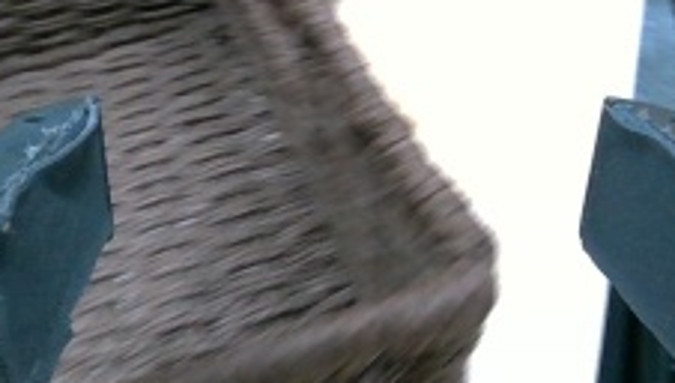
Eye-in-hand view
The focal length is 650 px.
**Question:** Quick one: depth of pixel (13, 37), in inches? Number only.
**Answer:** 11.9

**Question:** please estimate depth for pixel (524, 49)
(Unit: inches) Number only.
**Answer:** 12.9

**Question:** Could you work out the distance between pixel (13, 37) and pixel (276, 354), in inches? Number only.
**Answer:** 9.7

**Question:** Given pixel (276, 354) and pixel (533, 106), return the one farther from the camera.
**Answer:** pixel (533, 106)

**Question:** Range to pixel (536, 85), in inches? Number only.
**Answer:** 12.2

**Question:** Say how far pixel (533, 106) is from pixel (34, 97). (Unit: inches) Number only.
**Answer:** 9.2

